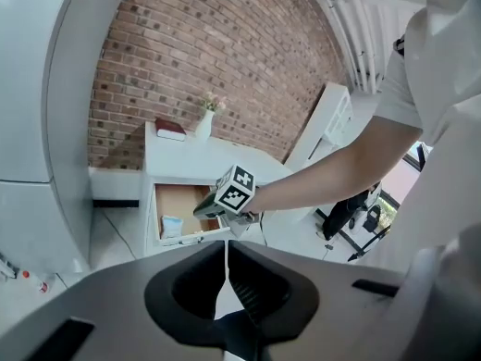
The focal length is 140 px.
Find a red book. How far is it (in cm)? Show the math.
Position in the image: (170, 129)
Edges: (155, 126), (185, 133)
Apparent span = sqrt((185 - 155)**2 + (133 - 126)**2) = 31 px
Physical span ~ 20.2 cm
Depth = focal length * physical span / apparent span = 140 * 20.2 / 31 = 91.2 cm
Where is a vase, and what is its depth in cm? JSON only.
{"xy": [205, 123], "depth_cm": 110.7}
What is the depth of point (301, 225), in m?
2.471
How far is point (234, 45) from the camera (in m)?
1.002
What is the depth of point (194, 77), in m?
1.007
